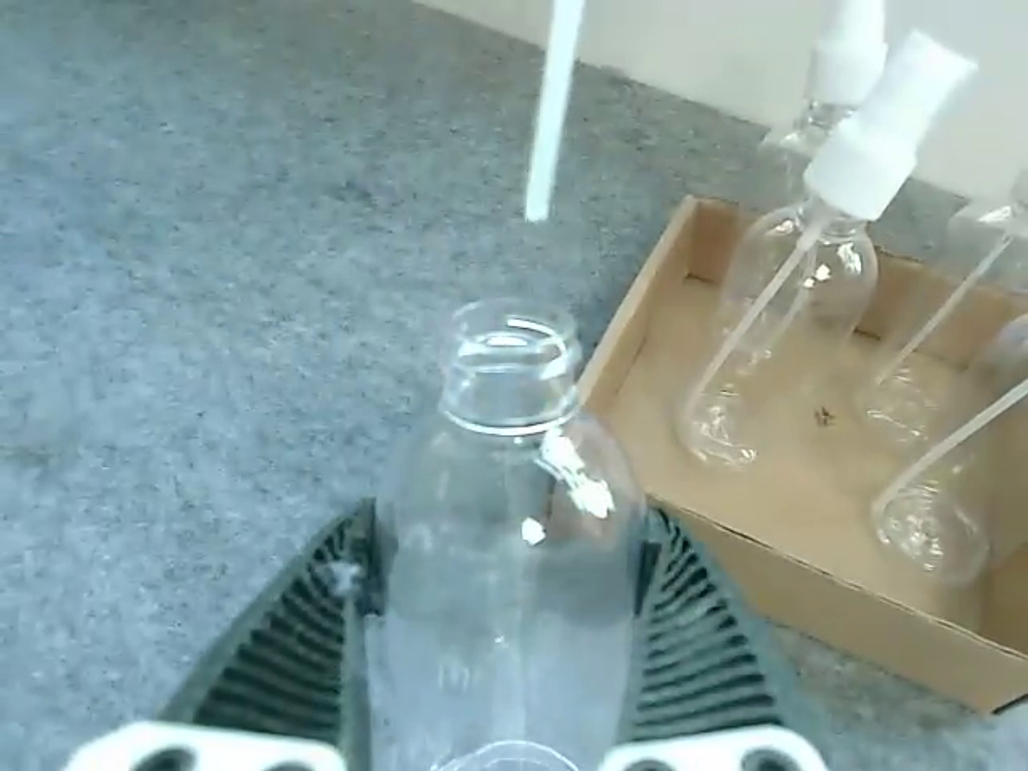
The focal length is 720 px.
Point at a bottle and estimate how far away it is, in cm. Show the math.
Location: (509, 532)
Opposite edges: (377, 532), (639, 542)
Size in the image = √((639 - 377)² + (542 - 532)²) = 262 px
Actual size ≈ 4.2 cm
Depth = focal length × actual size / size in the image = 720 × 4.2 / 262 = 11.5 cm
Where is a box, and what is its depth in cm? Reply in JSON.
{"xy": [755, 554], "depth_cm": 20.5}
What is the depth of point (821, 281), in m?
0.205
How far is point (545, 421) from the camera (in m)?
0.109
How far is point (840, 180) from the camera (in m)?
0.185
